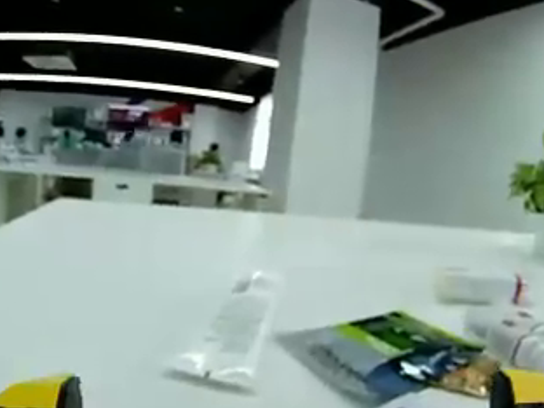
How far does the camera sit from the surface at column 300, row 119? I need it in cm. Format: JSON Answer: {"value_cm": 303.4}
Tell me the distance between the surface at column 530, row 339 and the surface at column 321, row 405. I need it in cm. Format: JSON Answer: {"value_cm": 19.9}
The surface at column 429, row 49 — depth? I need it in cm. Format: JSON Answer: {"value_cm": 340.6}
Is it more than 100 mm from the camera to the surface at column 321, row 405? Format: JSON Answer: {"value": true}
